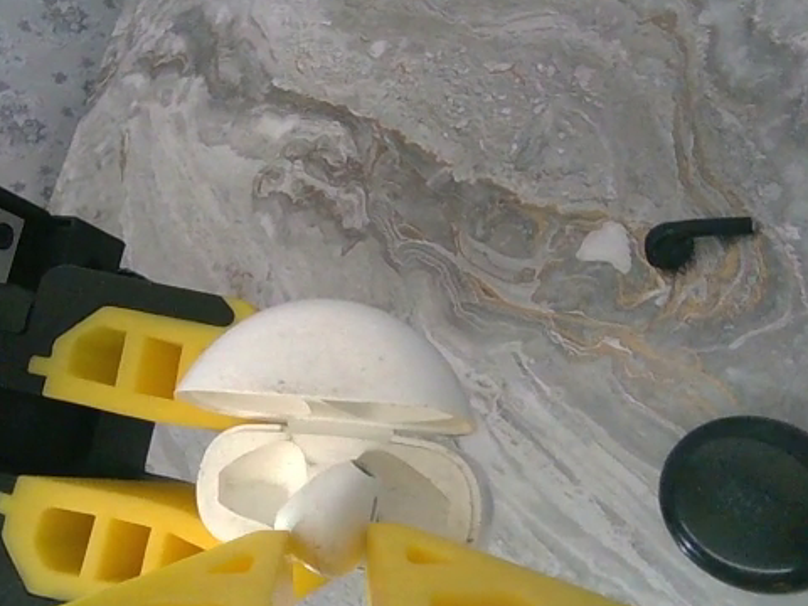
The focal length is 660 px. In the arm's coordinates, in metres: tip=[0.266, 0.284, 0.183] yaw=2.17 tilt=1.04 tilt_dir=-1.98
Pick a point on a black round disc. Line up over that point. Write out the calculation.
Black round disc: pixel (760, 502)
Where the gripper would land: (329, 557)
Error right in the image ≈ 0.028 m
Error up in the image ≈ 0.013 m
Image right, in the arm's axes = (cos(yaw), sin(yaw)) = (cos(2.17), sin(2.17)) = (-0.564, 0.826)
Image up, in the arm's axes = (-sin(yaw), cos(yaw)) = (-0.826, -0.564)
Move = error right × image right + error up × image up = 0.028 × (-0.564, 0.826) + 0.013 × (-0.826, -0.564) = (-0.027, 0.016) m
New position = tip + move = (0.266, 0.284) + (-0.027, 0.016) = (0.239, 0.300) m
Length of the move = √((-0.027)² + 0.016²) = 0.031 m
Lined up already (within 0.02 m)? 0.031 ≥ 0.02, so no
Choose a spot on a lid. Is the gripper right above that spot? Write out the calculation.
Lid: pixel (340, 362)
Where the gripper would land: (329, 557)
Error right in the image ≈ 0.009 m
Error up in the image ≈ 0.025 m
Image right, in the arm's axes = (cos(yaw), sin(yaw)) = (cos(2.17), sin(2.17)) = (-0.564, 0.826)
Image up, in the arm's axes = (-sin(yaw), cos(yaw)) = (-0.826, -0.564)
Move = error right × image right + error up × image up = 0.009 × (-0.564, 0.826) + 0.025 × (-0.826, -0.564) = (-0.026, -0.007) m
New position = tip + move = (0.266, 0.284) + (-0.026, -0.007) = (0.240, 0.277) m
Length of the move = √((-0.026)² + (-0.007)²) = 0.027 m
Lined up (within 0.02 m)? 0.027 ≥ 0.02, so no
